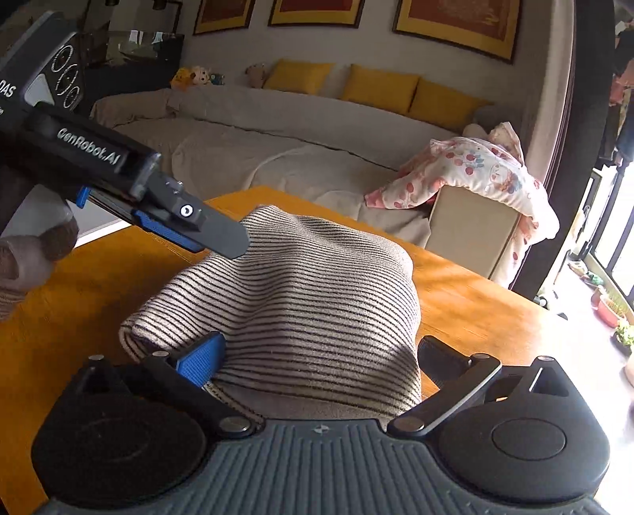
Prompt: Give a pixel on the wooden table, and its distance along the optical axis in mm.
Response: (476,301), 338 millimetres

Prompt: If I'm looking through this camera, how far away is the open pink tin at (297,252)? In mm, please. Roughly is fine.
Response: I can't tell, because I don't see any open pink tin.

